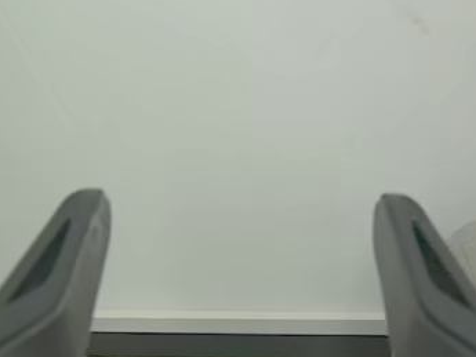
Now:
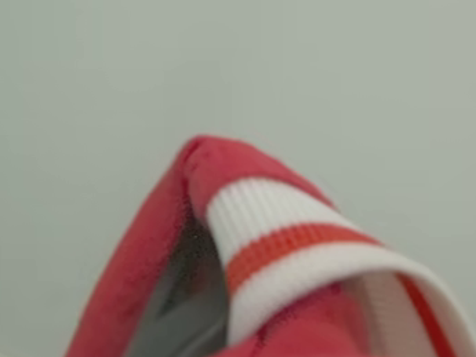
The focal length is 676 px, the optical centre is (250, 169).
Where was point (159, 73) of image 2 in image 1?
out of view
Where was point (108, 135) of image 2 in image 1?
out of view
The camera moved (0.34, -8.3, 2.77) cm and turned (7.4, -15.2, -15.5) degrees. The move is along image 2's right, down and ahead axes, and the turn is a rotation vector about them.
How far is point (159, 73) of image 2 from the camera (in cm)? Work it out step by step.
Same point in image 1: out of view, so can't triangulate
Depth ≈ 74.9 cm
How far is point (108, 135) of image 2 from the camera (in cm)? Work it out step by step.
Same point in image 1: out of view, so can't triangulate
Depth ≈ 79.6 cm
